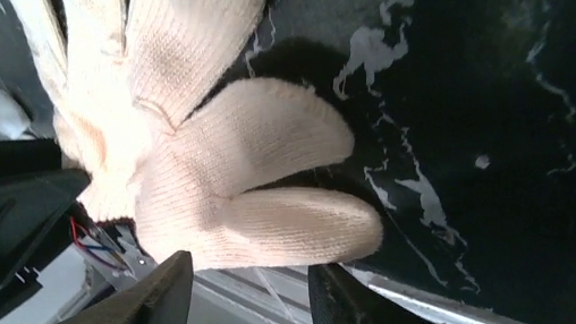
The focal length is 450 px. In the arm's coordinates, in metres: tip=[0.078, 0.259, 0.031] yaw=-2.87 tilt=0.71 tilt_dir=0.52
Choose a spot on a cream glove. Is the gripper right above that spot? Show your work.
Cream glove: at (135, 70)
Spot straight below the gripper: (253, 258)
Error right in the image ≈ -0.053 m
Error up in the image ≈ 0.045 m
Image right, in the arm's axes = (cos(yaw), sin(yaw)) = (cos(-2.87), sin(-2.87)) = (-0.963, -0.268)
Image up, in the arm's axes = (-sin(yaw), cos(yaw)) = (0.268, -0.963)
Move = error right * image right + error up * image up = -0.053 * (-0.963, -0.268) + 0.045 * (0.268, -0.963) = (0.063, -0.029) m
Goal = tip + move = (0.078, 0.259) + (0.063, -0.029) = (0.141, 0.230) m
Length of the move = sqrt(0.063^2 + (-0.029)^2) = 0.069 m
Lined up (within 0.02 m)? 0.069 >= 0.02, so no
